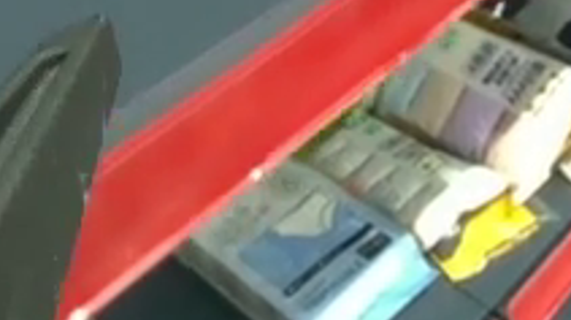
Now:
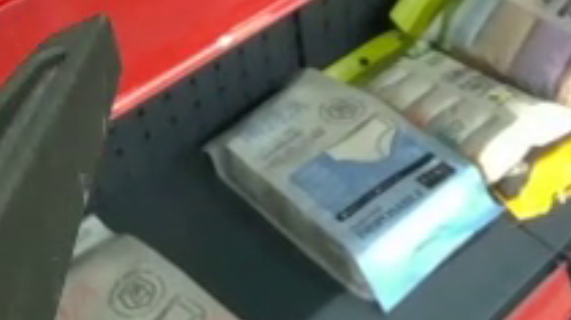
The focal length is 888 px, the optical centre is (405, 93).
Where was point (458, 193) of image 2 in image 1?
[396, 261]
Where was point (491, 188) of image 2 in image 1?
[427, 253]
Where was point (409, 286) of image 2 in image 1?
out of view
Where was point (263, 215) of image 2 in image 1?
[216, 288]
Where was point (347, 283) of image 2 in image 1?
out of view
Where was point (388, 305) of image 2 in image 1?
out of view
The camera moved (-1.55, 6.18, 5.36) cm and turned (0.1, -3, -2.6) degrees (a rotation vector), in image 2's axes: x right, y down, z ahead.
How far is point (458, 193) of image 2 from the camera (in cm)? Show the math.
In image 1: (396, 261)
Lens distortion: small
Corrected for the turn = (396, 261) rotated by (-0.1, 3, 2.6) degrees = (435, 263)
Disparity in y = 263 − 193 = 70 px
Pixels from centre = 263 − 93 = 170 px
Depth = (focal length × move down − pixels from centre × move ahead) ÷ disparity = (888 × 6.18 − 170 × 5.36) ÷ 70 = (5487.84 − 911.2) ÷ 70 = 4576.64 ÷ 70 = 65.4 cm
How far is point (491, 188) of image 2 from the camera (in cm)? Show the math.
In image 1: (427, 253)
Lens distortion: small
Corrected for the turn = (427, 253) rotated by (-0.1, 3, 2.6) degrees = (466, 257)
Disparity in y = 257 − 188 = 69 px
Pixels from centre = 257 − 93 = 164 px
Depth = (focal length × move down − pixels from centre × move ahead) ÷ disparity = (888 × 6.18 − 164 × 5.36) ÷ 69 = (5487.84 − 879.04) ÷ 69 = 4608.8 ÷ 69 = 66.8 cm
